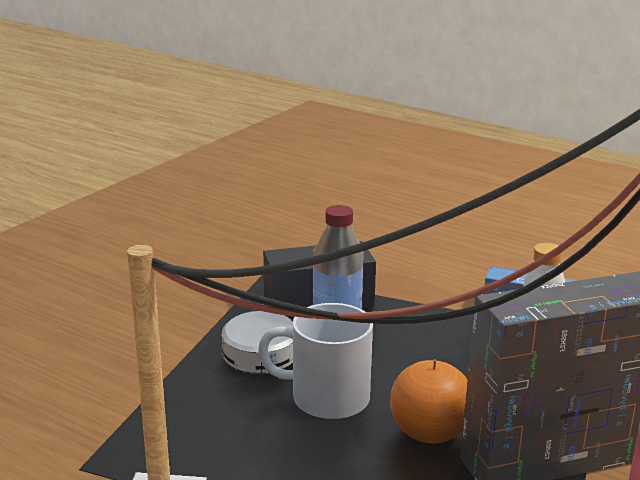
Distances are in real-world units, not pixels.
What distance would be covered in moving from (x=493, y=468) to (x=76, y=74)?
12.859ft

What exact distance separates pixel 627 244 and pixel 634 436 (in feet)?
1.652

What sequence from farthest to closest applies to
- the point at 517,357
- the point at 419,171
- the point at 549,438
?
the point at 419,171 > the point at 549,438 > the point at 517,357

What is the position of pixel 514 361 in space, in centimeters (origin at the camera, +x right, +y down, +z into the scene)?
(16.3, 10.2, 77.6)

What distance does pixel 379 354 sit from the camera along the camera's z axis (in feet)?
3.419

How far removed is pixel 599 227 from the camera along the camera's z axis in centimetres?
136.0

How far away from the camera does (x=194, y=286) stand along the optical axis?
2.305ft

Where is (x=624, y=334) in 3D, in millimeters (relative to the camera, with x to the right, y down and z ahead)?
(264, 82, 801)

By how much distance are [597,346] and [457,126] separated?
9.881 ft

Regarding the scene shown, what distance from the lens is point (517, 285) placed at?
1.109 metres

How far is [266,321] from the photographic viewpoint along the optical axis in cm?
103.7

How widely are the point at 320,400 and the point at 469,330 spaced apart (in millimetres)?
247

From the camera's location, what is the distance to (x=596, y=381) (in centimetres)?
81.5

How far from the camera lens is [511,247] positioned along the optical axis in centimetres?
129.7

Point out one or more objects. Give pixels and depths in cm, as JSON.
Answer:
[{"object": "mug", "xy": [326, 365], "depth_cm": 90.6}]

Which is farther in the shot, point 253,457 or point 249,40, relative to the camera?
point 249,40

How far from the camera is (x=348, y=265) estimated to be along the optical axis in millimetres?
1000

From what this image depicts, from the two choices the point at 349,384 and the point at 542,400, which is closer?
the point at 542,400
